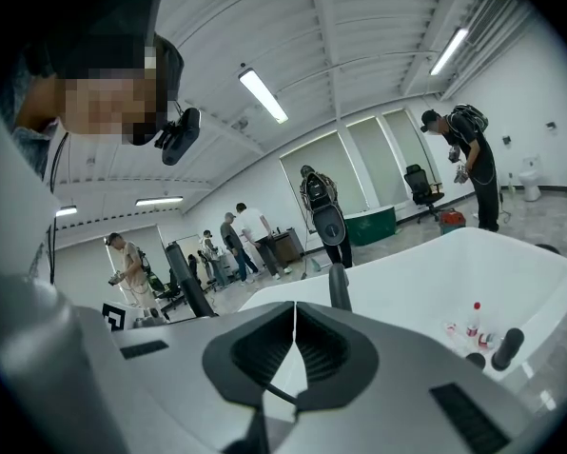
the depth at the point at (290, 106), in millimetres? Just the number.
2156
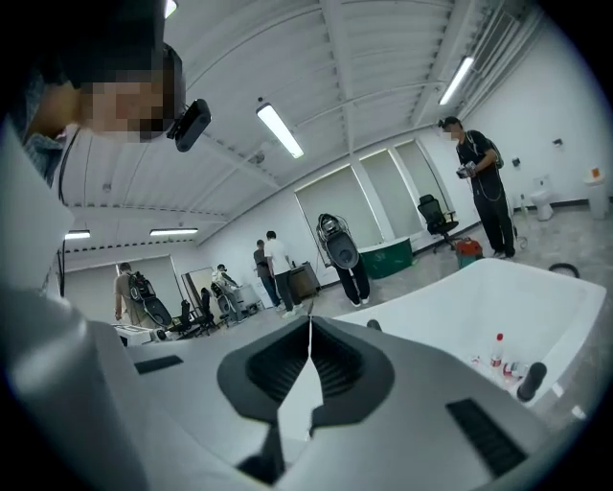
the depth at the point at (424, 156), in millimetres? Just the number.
2552
